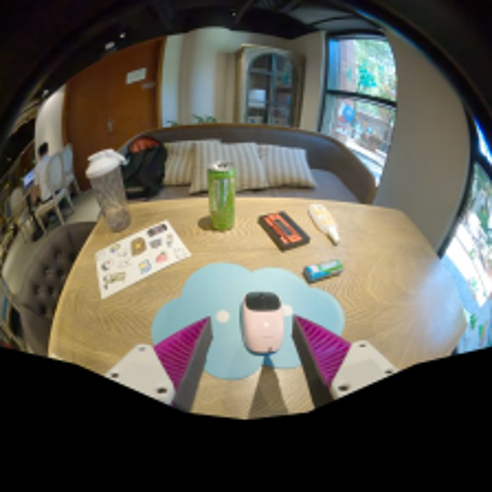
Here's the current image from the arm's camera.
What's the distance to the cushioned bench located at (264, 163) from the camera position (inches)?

46.5 inches

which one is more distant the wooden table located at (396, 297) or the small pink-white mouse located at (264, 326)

The wooden table

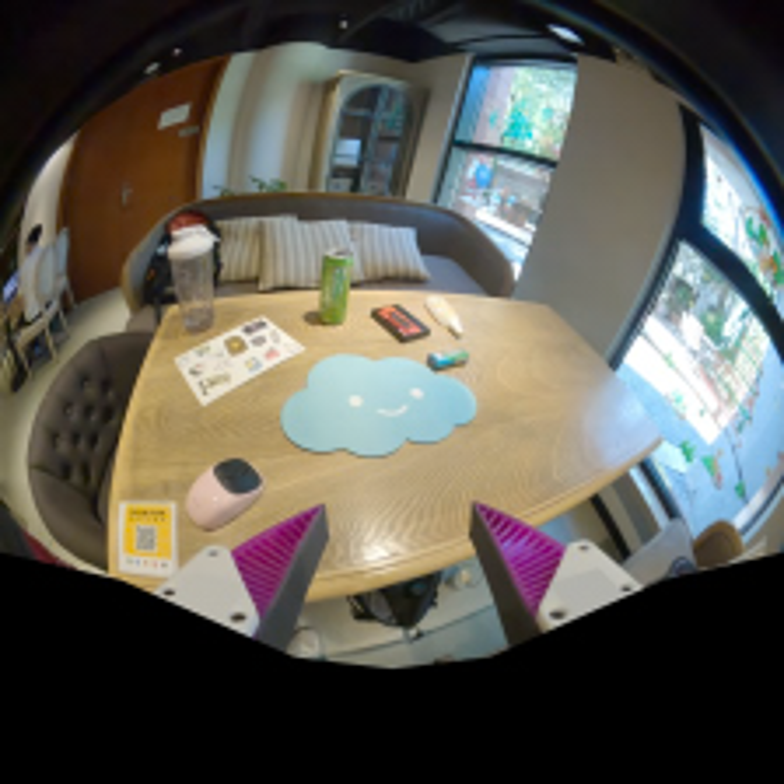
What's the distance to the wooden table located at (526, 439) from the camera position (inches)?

18.8 inches

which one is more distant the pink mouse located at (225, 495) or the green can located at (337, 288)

The green can

